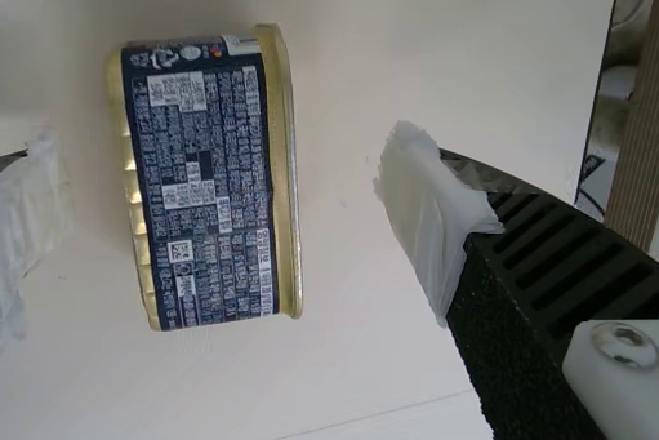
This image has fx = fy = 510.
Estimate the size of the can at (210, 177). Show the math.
Actual span ≈ 8.2 cm
Edges: (193, 38), (229, 320)
Span in pixels = √((229 − 193)² + (320 − 38)²) = 284 px
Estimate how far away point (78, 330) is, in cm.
20.3
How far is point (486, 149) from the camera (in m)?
0.228
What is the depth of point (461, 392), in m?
0.281
